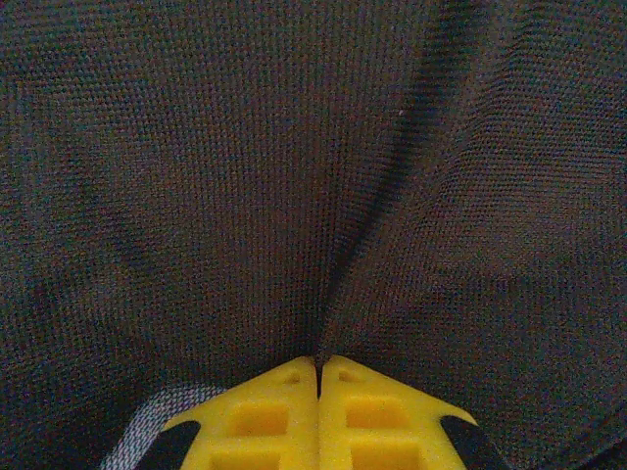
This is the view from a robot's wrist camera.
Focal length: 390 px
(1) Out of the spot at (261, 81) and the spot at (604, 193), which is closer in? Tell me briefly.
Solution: Looks like the spot at (261, 81).
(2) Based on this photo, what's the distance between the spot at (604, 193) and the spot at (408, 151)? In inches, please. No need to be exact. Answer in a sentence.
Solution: The distance is about 2 in.
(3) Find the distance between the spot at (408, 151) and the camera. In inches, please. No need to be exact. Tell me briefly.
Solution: Around 3 in.
